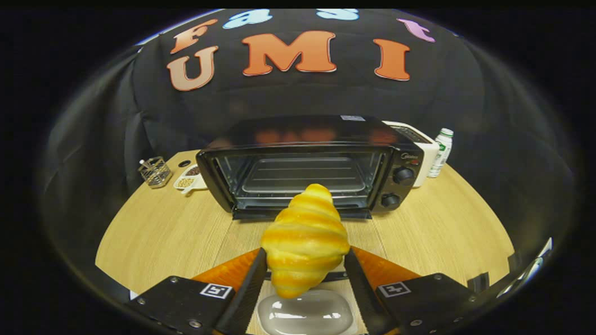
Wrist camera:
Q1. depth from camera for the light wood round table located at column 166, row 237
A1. 33.3 centimeters.

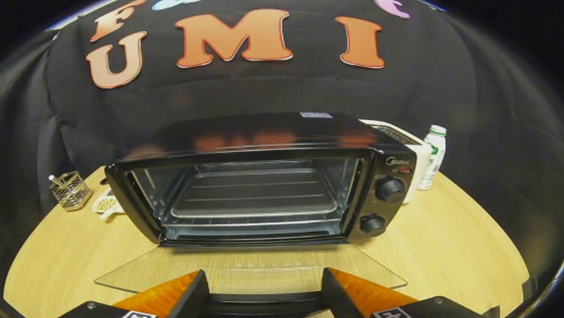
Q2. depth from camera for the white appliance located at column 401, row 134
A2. 44.2 centimeters.

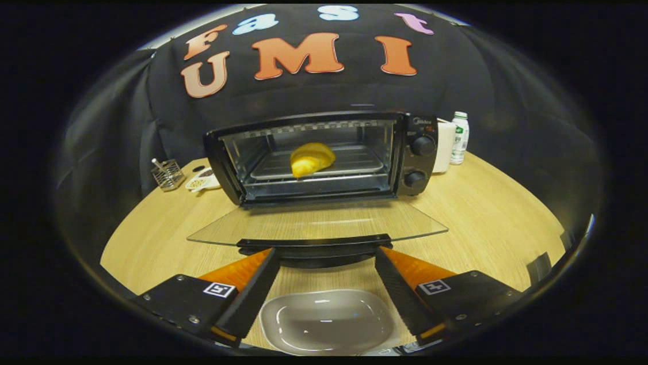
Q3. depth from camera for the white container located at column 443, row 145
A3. 36.6 centimeters.

